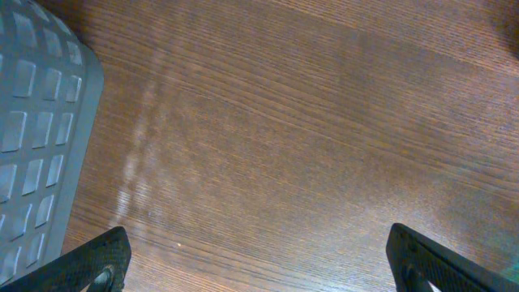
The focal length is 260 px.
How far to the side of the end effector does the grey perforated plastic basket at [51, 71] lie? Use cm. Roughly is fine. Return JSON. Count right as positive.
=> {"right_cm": -15}
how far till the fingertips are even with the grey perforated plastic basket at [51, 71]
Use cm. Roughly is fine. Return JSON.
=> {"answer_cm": 12}
